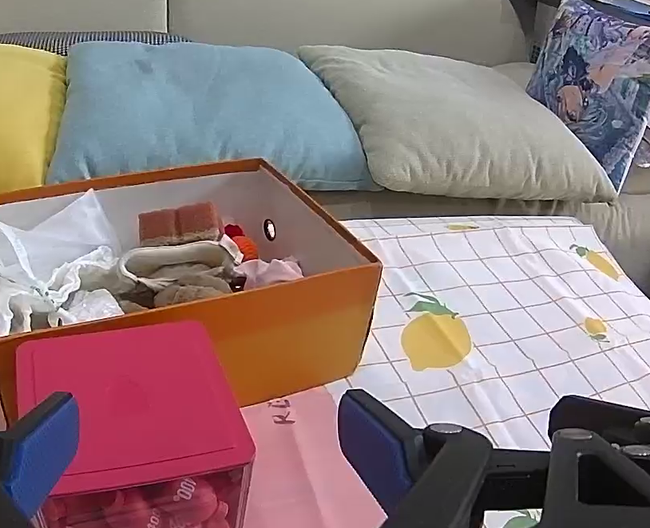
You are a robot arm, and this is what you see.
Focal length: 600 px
[INFO] the point at (178, 347) distance from lens: 34cm
[INFO] camera range to the point at (388, 203): 84cm
[INFO] the point at (488, 393) z-depth: 52cm
[INFO] the point at (358, 301) observed depth: 47cm
[INFO] the point at (358, 70) range from camera: 90cm
